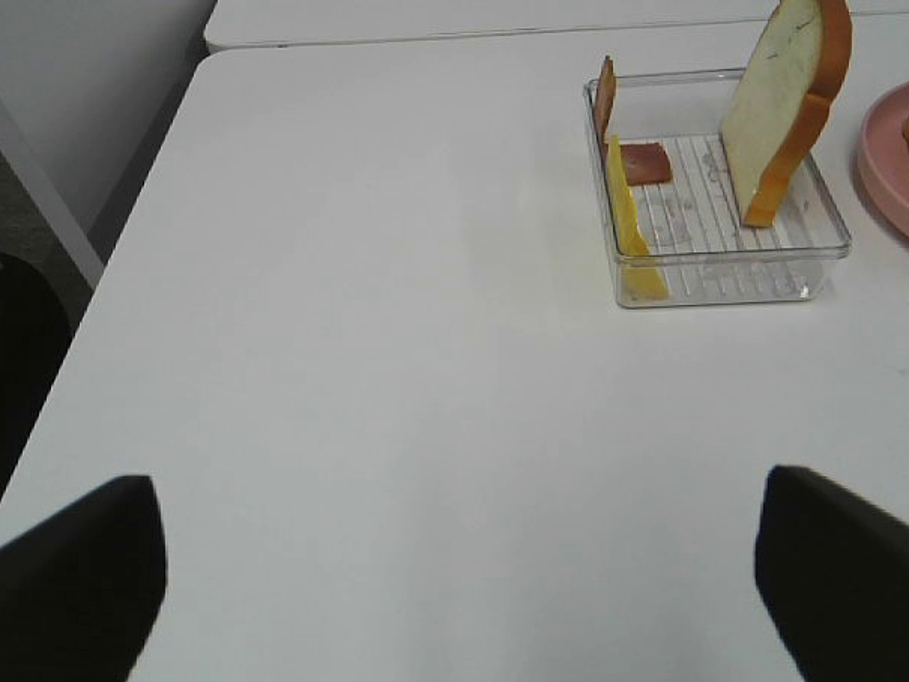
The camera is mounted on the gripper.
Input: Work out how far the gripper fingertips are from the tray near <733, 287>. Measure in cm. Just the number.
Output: 37.6
